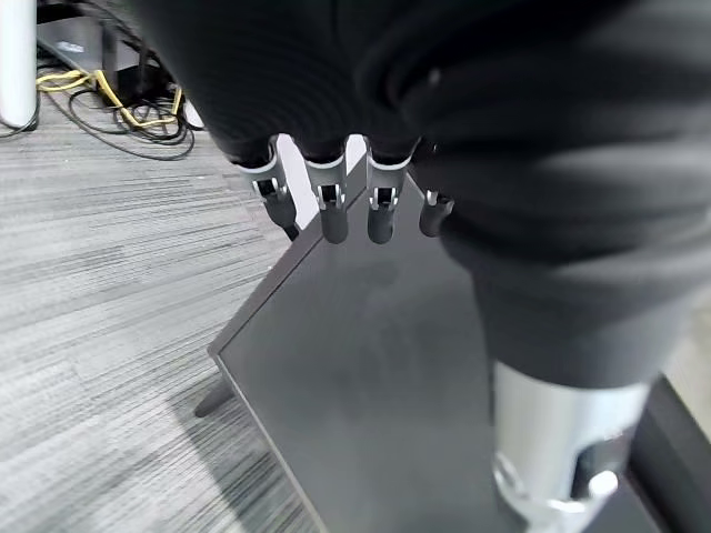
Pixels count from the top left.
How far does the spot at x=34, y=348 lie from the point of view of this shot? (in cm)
About 58.2cm.
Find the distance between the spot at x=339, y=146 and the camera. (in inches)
About 4.6in.
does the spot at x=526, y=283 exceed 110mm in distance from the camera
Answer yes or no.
No.
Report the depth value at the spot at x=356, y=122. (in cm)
About 7.8cm.
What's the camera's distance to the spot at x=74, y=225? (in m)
About 0.697m.
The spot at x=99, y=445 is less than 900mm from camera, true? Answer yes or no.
Yes.
